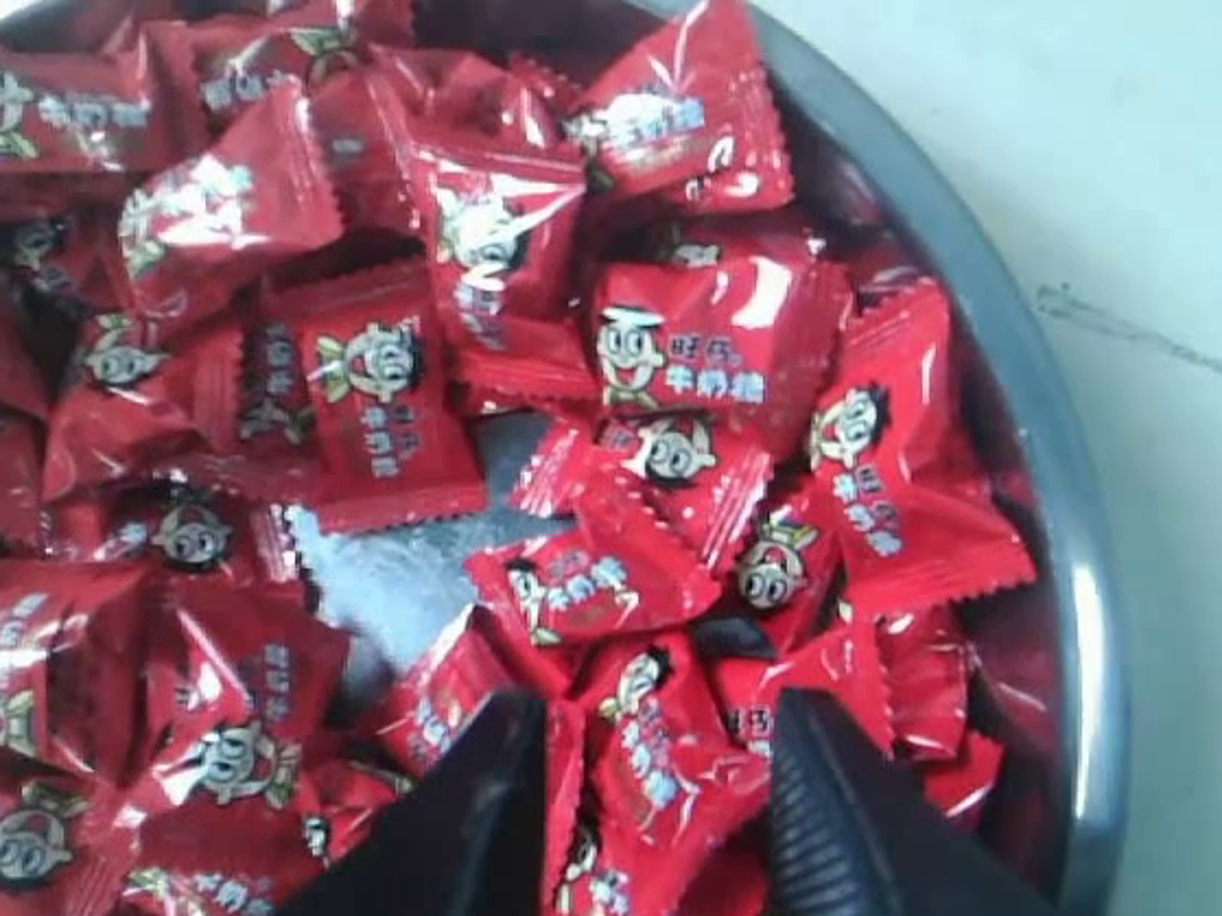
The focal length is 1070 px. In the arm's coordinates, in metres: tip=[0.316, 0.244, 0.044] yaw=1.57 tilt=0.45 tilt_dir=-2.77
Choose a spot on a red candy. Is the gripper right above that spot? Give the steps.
Red candy: pixel (204, 228)
Spot straight below the gripper: (700, 714)
Error right in the image ~ -0.072 m
Error up in the image ~ 0.069 m
Image right, in the arm's axes = (cos(yaw), sin(yaw)) = (cos(1.57), sin(1.57)) = (0.001, 1.000)
Image up, in the arm's axes = (-sin(yaw), cos(yaw)) = (-1.000, 0.001)
Move = error right * image right + error up * image up = -0.072 * (0.001, 1.000) + 0.069 * (-1.000, 0.001) = (-0.069, -0.072) m
Goal = tip + move = (0.316, 0.244) + (-0.069, -0.072) = (0.247, 0.172) m
Length of the move = sqrt((-0.069)**2 + (-0.072)**2) = 0.100 m
Lined up (within 0.02 m)? 0.100 >= 0.02, so no
